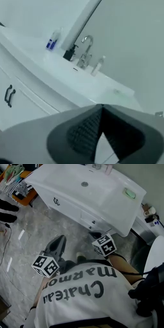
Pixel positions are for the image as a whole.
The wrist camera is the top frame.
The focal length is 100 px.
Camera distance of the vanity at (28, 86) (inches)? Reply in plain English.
It's 18.0in away.
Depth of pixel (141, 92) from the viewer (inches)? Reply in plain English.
Approximately 38.0in.
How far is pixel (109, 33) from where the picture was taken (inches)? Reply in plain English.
Maybe 35.5in.
